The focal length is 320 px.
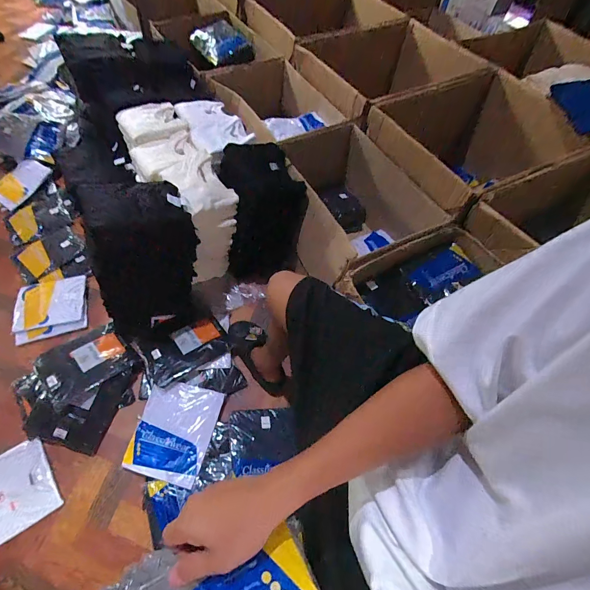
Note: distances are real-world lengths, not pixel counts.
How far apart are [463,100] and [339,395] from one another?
1274mm

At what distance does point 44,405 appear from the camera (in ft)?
2.704

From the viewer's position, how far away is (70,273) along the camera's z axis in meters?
1.141

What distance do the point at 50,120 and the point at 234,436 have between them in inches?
65.41

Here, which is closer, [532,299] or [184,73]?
[532,299]

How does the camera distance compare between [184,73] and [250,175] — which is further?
[184,73]

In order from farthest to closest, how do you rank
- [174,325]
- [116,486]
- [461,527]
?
[174,325] → [116,486] → [461,527]

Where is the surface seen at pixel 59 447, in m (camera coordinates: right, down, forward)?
(-0.674, 0.438, 0.811)

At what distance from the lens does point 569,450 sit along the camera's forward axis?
0.229m

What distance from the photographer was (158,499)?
0.758m

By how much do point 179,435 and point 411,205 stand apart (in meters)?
1.163

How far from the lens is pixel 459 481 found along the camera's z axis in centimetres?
32.7

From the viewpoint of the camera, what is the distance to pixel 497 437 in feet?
0.928

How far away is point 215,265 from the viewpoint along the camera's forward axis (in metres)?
1.124

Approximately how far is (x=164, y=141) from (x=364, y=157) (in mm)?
719

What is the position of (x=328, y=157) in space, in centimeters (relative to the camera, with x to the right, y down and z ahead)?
(11.2, -51.8, 132.0)

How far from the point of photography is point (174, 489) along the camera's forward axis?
0.774m

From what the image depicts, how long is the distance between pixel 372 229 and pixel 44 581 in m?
1.521

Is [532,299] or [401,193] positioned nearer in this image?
[532,299]

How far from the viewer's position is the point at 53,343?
99.3 centimetres

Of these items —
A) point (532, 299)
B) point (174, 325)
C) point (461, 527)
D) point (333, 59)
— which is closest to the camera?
point (532, 299)

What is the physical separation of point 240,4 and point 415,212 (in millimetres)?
1400

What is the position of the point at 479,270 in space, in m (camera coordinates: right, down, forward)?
(0.528, -0.063, 1.023)
